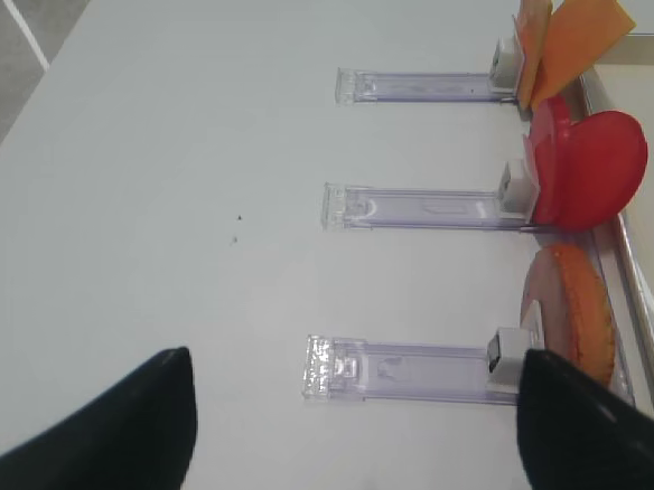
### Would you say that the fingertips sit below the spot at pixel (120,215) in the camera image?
yes

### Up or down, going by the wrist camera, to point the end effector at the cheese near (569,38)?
up

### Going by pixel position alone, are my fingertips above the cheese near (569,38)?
no

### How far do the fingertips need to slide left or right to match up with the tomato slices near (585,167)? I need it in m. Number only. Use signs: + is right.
+0.15

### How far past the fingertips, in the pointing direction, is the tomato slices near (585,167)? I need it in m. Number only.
0.25

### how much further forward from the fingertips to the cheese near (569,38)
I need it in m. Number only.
0.33

